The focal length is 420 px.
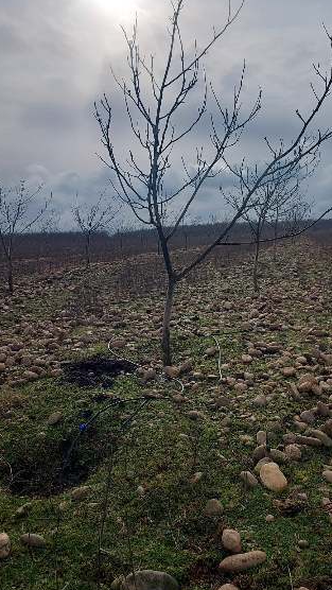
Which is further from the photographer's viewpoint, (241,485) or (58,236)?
(58,236)

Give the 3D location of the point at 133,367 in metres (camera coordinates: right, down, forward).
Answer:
(-0.54, 1.21, 7.06)

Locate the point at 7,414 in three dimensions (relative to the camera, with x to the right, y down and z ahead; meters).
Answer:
(-2.00, 1.52, 5.45)

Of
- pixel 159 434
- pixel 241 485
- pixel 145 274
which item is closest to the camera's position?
pixel 241 485

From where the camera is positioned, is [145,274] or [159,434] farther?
[145,274]

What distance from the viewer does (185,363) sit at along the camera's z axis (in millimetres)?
6984

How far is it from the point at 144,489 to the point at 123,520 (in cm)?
38

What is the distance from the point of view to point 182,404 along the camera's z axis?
566 centimetres

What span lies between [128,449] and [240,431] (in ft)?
4.27

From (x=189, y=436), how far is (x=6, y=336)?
19.3 ft

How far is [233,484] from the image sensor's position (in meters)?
4.01

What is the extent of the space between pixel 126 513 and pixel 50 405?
244cm

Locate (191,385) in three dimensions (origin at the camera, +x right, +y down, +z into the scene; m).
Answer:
(0.38, 1.34, 6.25)

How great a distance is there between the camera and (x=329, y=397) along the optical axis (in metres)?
5.56

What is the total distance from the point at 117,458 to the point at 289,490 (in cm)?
174

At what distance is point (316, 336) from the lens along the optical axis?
27.1ft

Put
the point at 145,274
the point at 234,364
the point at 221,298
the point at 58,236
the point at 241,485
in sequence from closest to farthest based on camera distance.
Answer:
the point at 241,485 < the point at 234,364 < the point at 221,298 < the point at 145,274 < the point at 58,236

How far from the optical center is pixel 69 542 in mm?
3383

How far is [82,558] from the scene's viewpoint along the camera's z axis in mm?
3238

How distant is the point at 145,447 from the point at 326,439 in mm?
1950

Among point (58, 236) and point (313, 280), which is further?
point (58, 236)

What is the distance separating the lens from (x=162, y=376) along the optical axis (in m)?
6.68

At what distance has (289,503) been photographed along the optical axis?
12.1 ft
